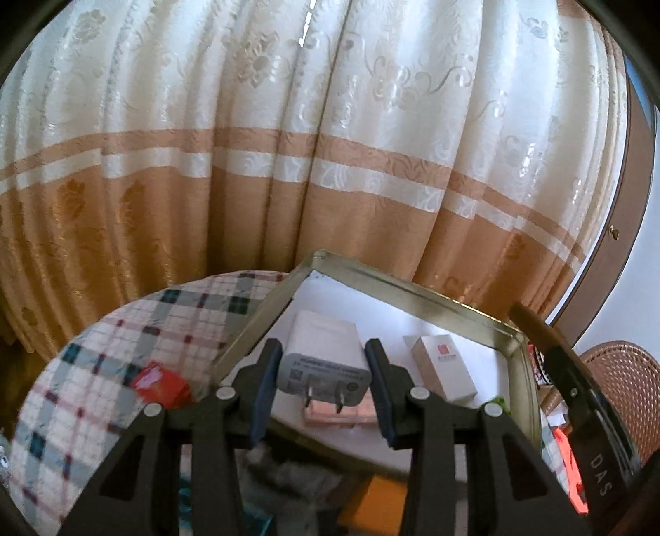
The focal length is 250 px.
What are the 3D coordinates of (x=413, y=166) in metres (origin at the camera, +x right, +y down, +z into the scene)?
(0.118, -0.150, 0.289)

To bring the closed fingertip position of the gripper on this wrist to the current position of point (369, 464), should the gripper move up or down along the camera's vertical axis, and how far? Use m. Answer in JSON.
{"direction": "down", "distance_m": 0.076}

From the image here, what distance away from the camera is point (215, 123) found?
266 millimetres

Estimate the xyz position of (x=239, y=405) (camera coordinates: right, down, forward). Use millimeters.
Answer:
(-28, 42, 75)

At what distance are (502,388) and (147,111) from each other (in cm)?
61.5

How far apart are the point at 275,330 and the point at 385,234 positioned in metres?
0.21

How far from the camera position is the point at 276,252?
0.37 meters

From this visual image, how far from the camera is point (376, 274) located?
0.29m

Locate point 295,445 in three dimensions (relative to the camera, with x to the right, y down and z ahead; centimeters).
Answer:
(-1.8, 10.9, 14.1)

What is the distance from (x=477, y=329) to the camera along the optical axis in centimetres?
26.8

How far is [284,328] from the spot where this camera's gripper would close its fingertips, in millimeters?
124

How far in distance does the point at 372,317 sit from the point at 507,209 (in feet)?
1.27

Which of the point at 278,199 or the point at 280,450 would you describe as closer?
the point at 280,450

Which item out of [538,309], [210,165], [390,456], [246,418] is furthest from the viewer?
[538,309]

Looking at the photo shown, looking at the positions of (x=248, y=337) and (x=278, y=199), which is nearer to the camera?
(x=248, y=337)

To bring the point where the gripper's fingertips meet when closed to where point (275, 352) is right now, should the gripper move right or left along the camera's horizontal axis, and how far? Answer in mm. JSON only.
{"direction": "left", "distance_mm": 21}

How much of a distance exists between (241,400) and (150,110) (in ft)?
1.40

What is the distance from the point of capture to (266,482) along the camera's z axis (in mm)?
111

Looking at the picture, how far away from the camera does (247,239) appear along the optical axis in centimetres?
35.7

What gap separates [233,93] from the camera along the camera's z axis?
24.3 cm

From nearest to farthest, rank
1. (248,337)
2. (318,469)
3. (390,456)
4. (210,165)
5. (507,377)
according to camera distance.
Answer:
(318,469) < (390,456) < (248,337) < (507,377) < (210,165)

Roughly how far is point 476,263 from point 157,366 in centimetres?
58.2

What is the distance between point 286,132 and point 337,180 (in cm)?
8.9

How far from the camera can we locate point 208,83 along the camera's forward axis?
0.21 metres

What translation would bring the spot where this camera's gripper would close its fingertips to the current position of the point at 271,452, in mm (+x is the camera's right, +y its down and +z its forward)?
(-33, 76, 4)

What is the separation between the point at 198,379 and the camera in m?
0.19

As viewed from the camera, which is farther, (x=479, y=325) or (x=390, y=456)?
(x=479, y=325)
